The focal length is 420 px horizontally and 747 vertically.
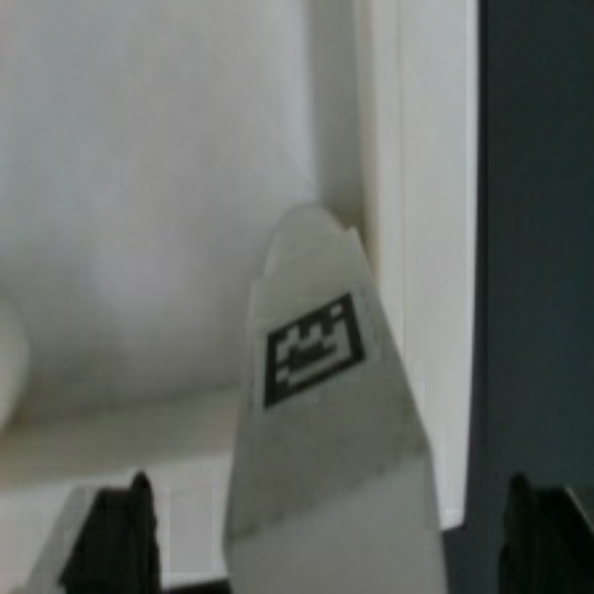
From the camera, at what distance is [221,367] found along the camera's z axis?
157mm

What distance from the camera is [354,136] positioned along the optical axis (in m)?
0.143

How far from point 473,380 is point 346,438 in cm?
11.6

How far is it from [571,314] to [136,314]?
6.50 inches

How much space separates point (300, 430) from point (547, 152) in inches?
4.93

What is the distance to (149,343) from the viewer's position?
0.503ft

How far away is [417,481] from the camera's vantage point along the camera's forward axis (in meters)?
0.061

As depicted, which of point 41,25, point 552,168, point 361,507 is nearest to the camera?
point 361,507

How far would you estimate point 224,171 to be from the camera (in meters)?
0.143

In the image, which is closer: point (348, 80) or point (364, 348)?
point (364, 348)

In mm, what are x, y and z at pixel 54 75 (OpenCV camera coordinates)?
(-79, -39, 134)

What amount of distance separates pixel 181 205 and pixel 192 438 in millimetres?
45

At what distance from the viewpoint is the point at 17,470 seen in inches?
5.47

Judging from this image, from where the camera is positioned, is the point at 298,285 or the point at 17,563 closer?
the point at 298,285

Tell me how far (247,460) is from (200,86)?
8.8 centimetres

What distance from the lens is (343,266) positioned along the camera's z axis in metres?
0.108

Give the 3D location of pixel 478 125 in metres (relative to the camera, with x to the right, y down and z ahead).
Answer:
(0.062, -0.033, 0.147)

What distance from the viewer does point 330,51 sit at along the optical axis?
0.452 ft

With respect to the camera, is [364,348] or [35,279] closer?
[364,348]

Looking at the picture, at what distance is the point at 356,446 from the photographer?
66 millimetres

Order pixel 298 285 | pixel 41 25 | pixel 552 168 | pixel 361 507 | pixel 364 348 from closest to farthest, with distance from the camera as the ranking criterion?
pixel 361 507
pixel 364 348
pixel 298 285
pixel 41 25
pixel 552 168

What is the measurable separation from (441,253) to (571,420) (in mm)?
91

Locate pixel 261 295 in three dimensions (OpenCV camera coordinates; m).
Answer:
(-0.011, 0.000, 0.114)
